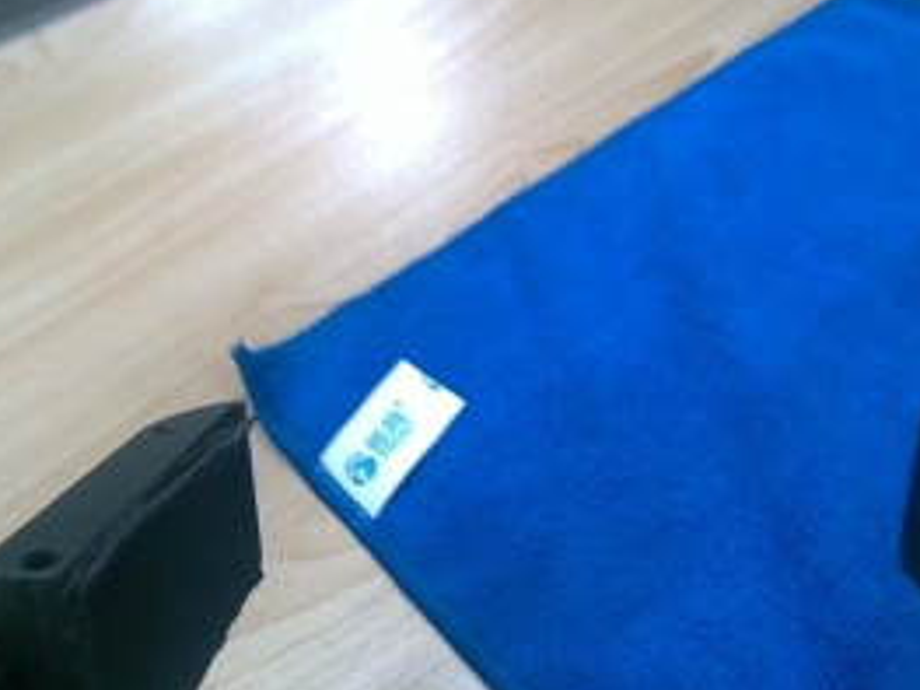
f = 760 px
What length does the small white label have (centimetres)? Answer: 3.6 centimetres
